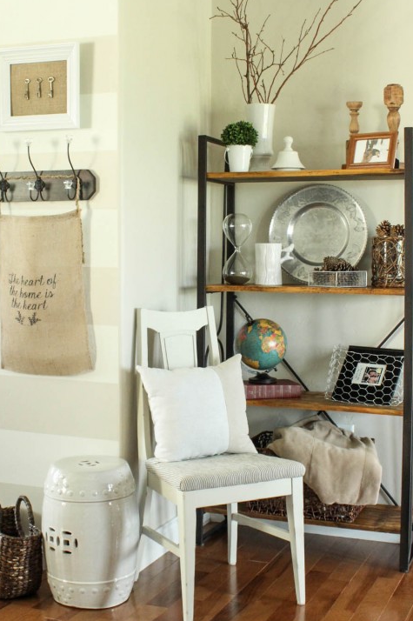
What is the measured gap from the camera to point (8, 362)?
3.21 metres

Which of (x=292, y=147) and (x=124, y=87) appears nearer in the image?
(x=124, y=87)

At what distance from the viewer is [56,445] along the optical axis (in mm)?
3180

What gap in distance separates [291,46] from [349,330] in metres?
1.20

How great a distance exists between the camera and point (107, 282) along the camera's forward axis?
307 cm

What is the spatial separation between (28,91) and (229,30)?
1.06m

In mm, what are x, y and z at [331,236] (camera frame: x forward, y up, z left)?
(3601, 300, -505)

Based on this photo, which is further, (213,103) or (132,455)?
(213,103)

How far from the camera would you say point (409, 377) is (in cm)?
318

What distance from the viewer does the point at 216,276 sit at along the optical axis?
382 centimetres

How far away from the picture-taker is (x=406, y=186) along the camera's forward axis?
3.14 meters

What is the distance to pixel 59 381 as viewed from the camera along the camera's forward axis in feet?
10.4

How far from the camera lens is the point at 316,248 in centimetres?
363

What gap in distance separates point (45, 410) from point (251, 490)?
32.1 inches

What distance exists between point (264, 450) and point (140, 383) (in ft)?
2.17

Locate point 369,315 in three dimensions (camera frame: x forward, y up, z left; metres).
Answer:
(3.64, -0.02, -0.66)

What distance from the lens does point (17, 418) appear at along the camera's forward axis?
324cm

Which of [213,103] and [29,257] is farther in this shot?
[213,103]

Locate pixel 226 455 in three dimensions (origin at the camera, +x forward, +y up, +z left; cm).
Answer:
(310, -50, -7)

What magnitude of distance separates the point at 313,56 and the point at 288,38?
13cm

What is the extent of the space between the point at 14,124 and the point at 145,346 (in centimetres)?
91
